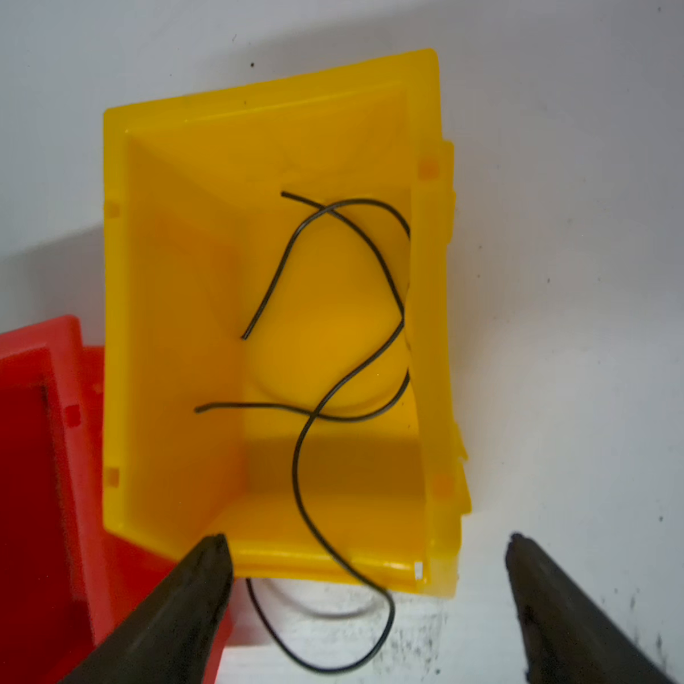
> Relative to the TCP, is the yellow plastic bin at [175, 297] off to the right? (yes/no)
No.
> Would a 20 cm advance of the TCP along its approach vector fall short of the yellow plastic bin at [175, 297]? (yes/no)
No.
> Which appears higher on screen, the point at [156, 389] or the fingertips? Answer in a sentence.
In the photo, the point at [156, 389] appears higher than the fingertips.
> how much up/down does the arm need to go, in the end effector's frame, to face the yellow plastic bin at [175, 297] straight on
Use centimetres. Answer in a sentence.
Relative to where the jaws point in the wrist view, the yellow plastic bin at [175, 297] is 3.2 cm up.
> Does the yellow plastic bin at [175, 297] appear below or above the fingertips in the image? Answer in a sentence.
The yellow plastic bin at [175, 297] appears above the fingertips in the image.
